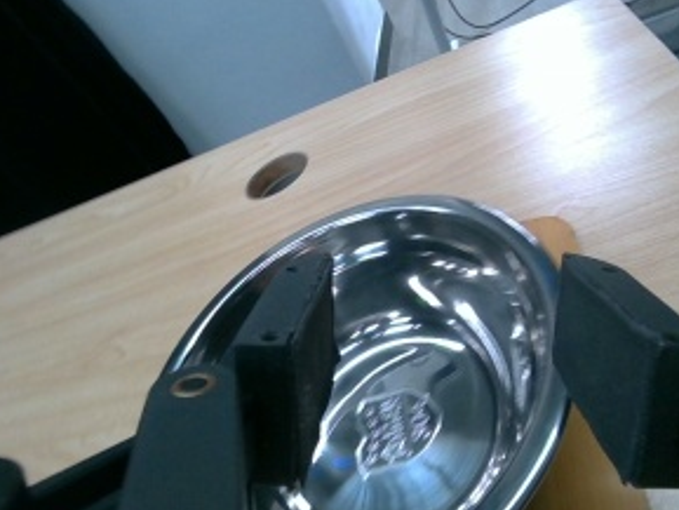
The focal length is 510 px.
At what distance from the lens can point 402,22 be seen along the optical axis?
7.705 ft

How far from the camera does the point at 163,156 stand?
1.774m

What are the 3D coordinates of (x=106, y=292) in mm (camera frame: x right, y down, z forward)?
(-155, 26, 364)

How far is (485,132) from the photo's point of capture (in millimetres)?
281

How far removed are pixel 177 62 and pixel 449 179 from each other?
174.9cm

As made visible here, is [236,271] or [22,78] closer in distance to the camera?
[236,271]

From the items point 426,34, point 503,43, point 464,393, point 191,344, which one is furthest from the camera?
point 426,34

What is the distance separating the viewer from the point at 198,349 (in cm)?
19.4

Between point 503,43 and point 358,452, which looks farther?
point 503,43

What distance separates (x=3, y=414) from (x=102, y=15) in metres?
1.689

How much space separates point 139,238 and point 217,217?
0.075 metres

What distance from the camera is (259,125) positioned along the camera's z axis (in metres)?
1.968

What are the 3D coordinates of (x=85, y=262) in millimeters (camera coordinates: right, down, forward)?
(-193, 6, 418)

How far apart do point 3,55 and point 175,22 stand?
21.06 inches

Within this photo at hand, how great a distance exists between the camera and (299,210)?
1.041 ft

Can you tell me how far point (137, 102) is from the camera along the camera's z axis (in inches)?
69.05

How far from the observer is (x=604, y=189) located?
0.209 m

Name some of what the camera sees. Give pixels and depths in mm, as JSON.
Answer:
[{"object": "bowl", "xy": [433, 372], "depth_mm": 173}]
